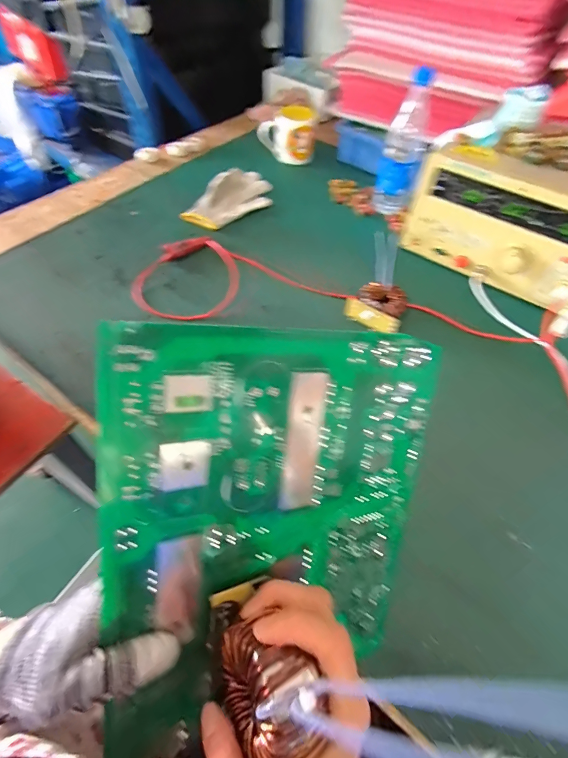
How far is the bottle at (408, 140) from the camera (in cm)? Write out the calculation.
Endpoints: (431, 68), (382, 214)
Real span ≈ 27.9 cm
Span in the image = √((431 - 382)² + (214 - 68)²) = 154 px
Focal length ≈ 380 px
Distance = focal length · real span / span in the image = 380 · 27.9 / 154 = 68.8 cm
